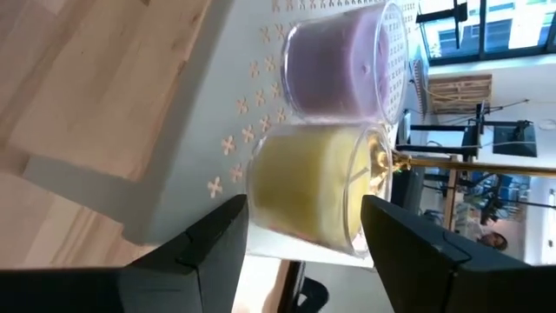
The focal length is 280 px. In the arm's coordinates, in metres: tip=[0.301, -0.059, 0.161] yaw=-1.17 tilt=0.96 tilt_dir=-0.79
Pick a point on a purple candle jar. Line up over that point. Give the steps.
Purple candle jar: pixel (344, 65)
Spot straight below the gripper: (113, 173)
Gap right in the image ≈ 0.016 m
Gap up in the image ≈ 0.055 m
Image right, in the arm's axes = (cos(yaw), sin(yaw)) = (cos(-1.17), sin(-1.17)) = (0.390, -0.921)
Image up, in the arm's axes = (-sin(yaw), cos(yaw)) = (0.921, 0.390)
Move = gap right * image right + gap up * image up = 0.016 * (0.390, -0.921) + 0.055 * (0.921, 0.390) = (0.057, 0.007) m
Goal = tip + move = (0.301, -0.059) + (0.057, 0.007) = (0.358, -0.052) m
Distance to move = sqrt(0.057^2 + 0.007^2) = 0.057 m
Already lined up (within 0.02 m)? 0.057 >= 0.02, so no
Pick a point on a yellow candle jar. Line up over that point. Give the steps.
Yellow candle jar: pixel (321, 164)
Spot straight below the gripper: (113, 173)
Gap right in the image ≈ -0.009 m, ignoring height (the point only appears right of the landing spot because of the viewpoint)
Gap up in the image ≈ 0.017 m
Image right, in the arm's axes = (cos(yaw), sin(yaw)) = (cos(-1.17), sin(-1.17)) = (0.390, -0.921)
Image up, in the arm's axes = (-sin(yaw), cos(yaw)) = (0.921, 0.390)
Move = gap right * image right + gap up * image up = -0.009 * (0.390, -0.921) + 0.017 * (0.921, 0.390) = (0.012, 0.015) m
Goal = tip + move = (0.301, -0.059) + (0.012, 0.015) = (0.313, -0.044) m
Distance to move = sqrt(0.012^2 + 0.015^2) = 0.019 m
Already lined up (within 0.02 m)? 0.019 < 0.02, so yes
